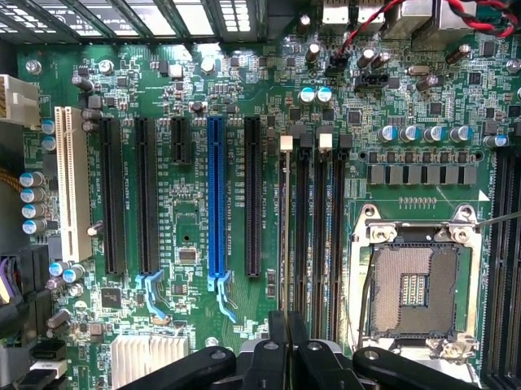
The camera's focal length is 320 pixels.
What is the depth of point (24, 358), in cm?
19.5
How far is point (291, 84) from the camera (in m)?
0.18
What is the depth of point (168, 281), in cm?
19.5
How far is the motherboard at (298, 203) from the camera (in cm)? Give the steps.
Real size ≈ 27.4 cm
Opposite edges: (25, 209), (494, 200)
Size in pixels = √((494 − 25)² + (209 − 200)²) = 469 px
Depth = focal length × real size / size in pixels = 320 × 27.4 / 469 = 18.7 cm
